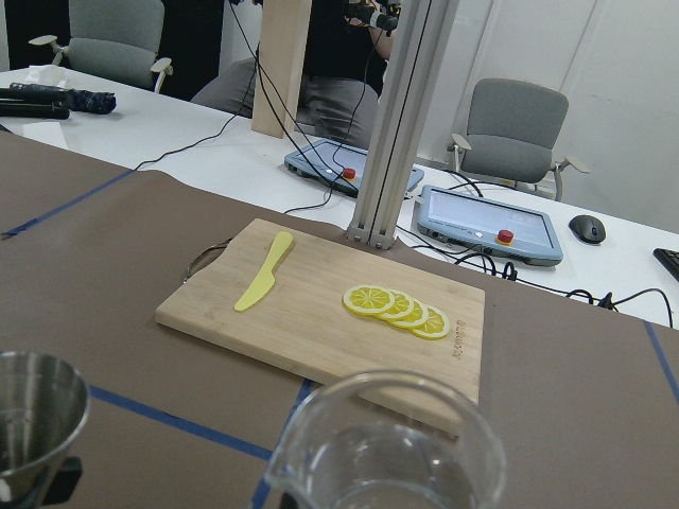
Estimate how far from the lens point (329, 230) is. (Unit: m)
Close to 0.721 m.
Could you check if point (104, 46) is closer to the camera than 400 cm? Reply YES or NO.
YES
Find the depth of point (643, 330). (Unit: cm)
About 66.4 cm from the camera.
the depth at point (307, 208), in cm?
Close to 101.8 cm.
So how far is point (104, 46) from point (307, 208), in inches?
Estimated: 76.8 in.
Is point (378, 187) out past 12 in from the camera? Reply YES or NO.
YES
